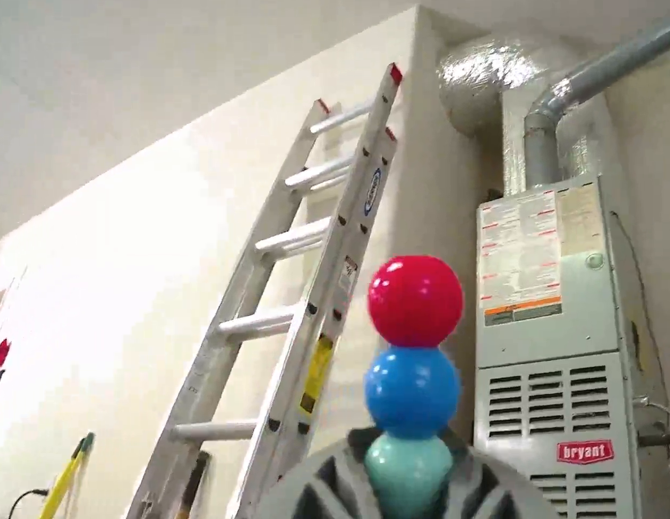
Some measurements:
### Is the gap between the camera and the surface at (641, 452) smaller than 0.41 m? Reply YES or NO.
NO

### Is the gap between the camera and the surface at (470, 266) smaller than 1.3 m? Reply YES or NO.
NO

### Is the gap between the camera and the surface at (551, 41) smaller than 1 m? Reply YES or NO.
NO

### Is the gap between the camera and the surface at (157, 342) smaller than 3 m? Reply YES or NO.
YES

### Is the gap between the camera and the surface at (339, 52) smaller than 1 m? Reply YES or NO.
NO

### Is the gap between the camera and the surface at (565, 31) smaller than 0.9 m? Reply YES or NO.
NO

